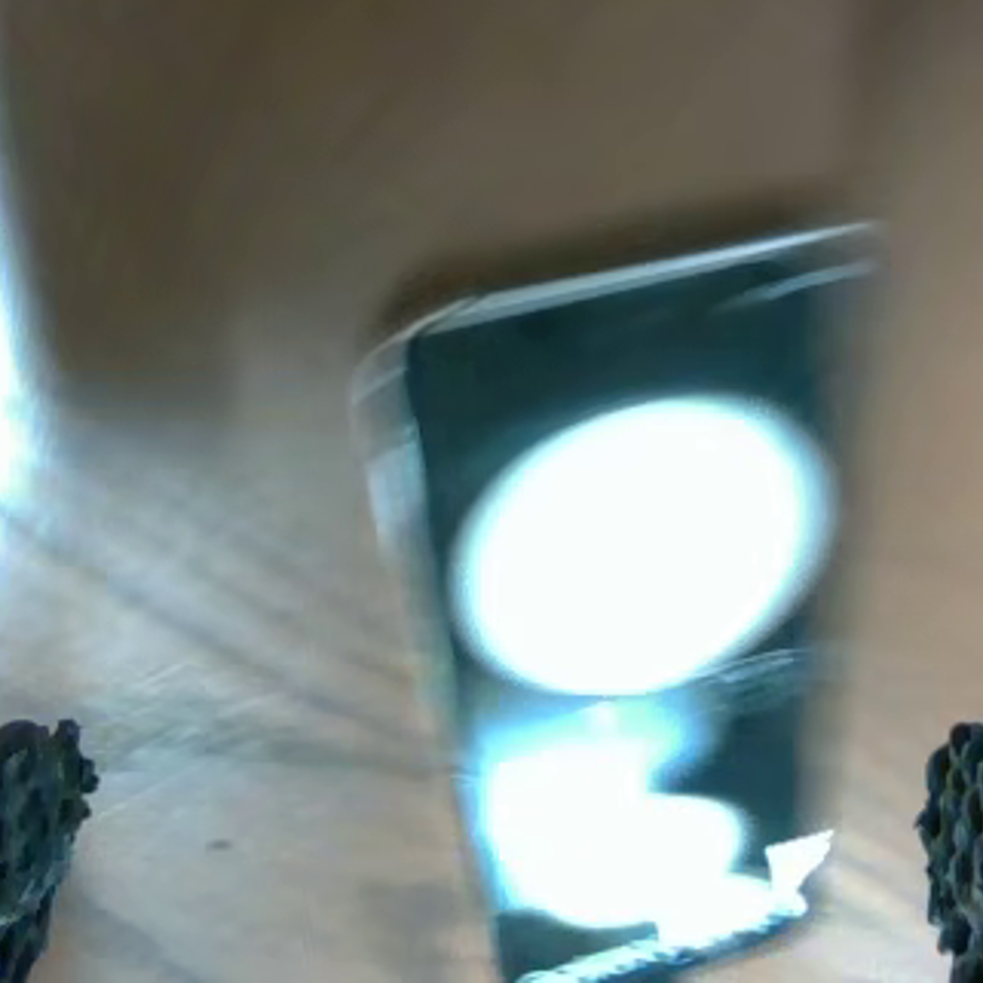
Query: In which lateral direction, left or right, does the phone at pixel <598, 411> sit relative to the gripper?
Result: right
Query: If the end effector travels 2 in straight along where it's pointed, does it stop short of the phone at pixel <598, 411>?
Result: yes
